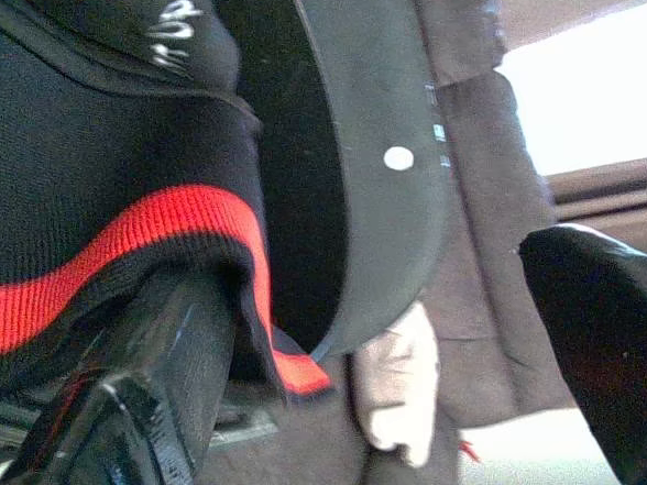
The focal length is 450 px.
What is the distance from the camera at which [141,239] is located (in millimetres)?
71

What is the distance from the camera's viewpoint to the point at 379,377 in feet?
2.640

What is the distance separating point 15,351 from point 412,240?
0.354 meters

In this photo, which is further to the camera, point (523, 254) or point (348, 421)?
point (348, 421)

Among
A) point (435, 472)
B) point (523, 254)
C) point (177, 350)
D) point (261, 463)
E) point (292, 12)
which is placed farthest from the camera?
point (435, 472)

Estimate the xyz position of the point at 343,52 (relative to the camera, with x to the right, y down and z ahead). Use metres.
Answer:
(0.017, -0.162, 0.377)

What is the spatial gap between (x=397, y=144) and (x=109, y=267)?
356 mm

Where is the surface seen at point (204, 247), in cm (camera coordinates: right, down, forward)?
(-1.9, 0.1, 7.1)

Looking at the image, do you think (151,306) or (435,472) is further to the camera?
(435,472)

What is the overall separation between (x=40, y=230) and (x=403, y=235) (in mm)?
336

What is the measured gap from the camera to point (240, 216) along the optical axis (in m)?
0.080

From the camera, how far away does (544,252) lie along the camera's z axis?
0.094 meters

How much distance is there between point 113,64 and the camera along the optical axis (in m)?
0.129

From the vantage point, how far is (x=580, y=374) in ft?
0.266

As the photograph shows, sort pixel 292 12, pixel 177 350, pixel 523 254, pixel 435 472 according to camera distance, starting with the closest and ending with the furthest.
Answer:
pixel 177 350
pixel 523 254
pixel 292 12
pixel 435 472

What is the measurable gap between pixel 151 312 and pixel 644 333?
2.83 inches

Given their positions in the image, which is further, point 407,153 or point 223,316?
point 407,153

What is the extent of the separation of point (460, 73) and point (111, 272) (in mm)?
1092

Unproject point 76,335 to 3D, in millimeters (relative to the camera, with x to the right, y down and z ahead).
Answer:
(-42, 16, 75)

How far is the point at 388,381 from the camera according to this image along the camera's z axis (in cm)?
80.4

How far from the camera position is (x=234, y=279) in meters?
0.076

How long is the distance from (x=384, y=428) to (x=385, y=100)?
0.666 metres

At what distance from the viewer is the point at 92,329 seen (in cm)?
7.3
